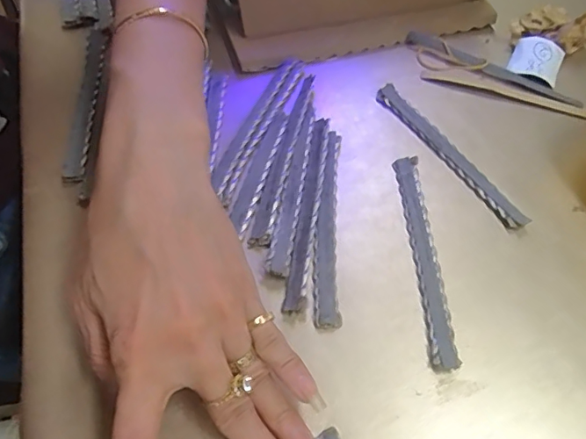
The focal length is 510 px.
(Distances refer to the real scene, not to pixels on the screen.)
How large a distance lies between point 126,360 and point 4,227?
0.701 ft

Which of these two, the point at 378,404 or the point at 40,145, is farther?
the point at 40,145

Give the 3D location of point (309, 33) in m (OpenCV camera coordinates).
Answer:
(0.013, -0.138, 0.380)

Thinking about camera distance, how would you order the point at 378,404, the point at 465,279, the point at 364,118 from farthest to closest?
1. the point at 364,118
2. the point at 465,279
3. the point at 378,404

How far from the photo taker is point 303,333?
0.27 metres

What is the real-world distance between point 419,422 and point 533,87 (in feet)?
0.83

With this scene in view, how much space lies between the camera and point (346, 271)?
28.6cm

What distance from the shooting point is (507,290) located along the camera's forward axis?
0.925 ft

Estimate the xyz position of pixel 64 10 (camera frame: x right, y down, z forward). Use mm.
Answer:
(-176, -161, 404)

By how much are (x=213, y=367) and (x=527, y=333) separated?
164mm

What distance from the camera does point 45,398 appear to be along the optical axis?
0.25m

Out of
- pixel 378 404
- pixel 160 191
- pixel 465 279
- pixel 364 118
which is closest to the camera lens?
pixel 160 191

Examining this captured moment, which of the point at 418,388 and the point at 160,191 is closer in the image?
the point at 160,191

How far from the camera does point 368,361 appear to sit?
0.857 ft

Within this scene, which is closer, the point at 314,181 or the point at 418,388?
the point at 418,388

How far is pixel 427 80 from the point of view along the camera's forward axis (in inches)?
14.65

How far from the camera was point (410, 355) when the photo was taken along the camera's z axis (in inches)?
10.30

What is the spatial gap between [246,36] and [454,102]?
0.16m

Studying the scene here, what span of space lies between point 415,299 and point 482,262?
4.8 centimetres

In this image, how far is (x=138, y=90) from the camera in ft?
0.77

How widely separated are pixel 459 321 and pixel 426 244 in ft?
0.16

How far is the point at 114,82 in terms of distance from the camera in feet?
0.78

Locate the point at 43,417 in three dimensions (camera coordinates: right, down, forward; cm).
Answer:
(-11.7, 9.3, 24.5)
